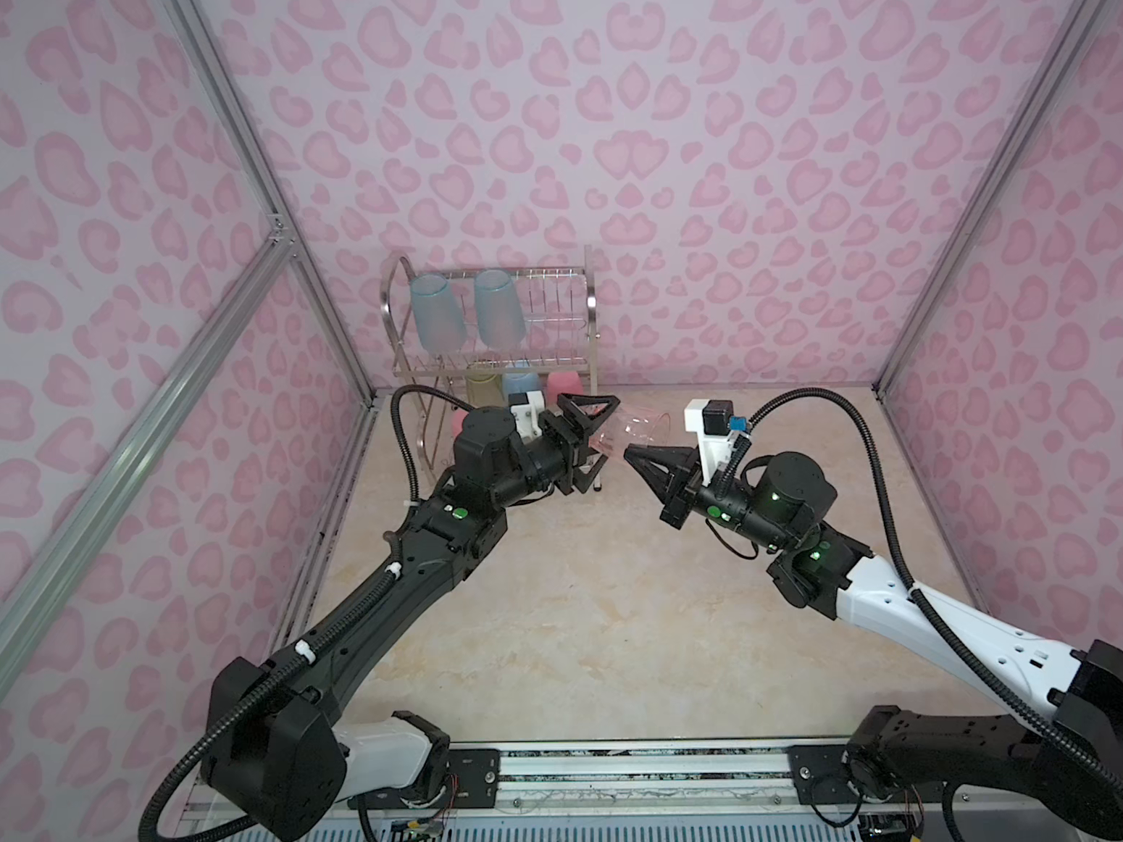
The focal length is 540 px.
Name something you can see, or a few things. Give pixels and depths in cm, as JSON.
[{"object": "aluminium base rail", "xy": [543, 785], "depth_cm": 75.9}, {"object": "left aluminium frame beam", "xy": [279, 245], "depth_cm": 90.7}]
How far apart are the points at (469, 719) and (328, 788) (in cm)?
39.1
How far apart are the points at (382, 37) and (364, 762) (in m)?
0.910
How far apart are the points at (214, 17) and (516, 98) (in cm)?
41.1
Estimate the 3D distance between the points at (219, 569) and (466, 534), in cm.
51.8
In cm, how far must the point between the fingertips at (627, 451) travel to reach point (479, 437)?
19.0
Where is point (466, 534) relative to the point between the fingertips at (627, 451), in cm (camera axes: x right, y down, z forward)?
-16.8, 8.1, -11.4
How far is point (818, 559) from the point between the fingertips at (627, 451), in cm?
24.3
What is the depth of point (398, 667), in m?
0.849
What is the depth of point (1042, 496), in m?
0.842
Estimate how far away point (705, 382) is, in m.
1.258
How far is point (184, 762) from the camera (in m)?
0.362
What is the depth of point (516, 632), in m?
0.886
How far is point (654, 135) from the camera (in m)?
0.868
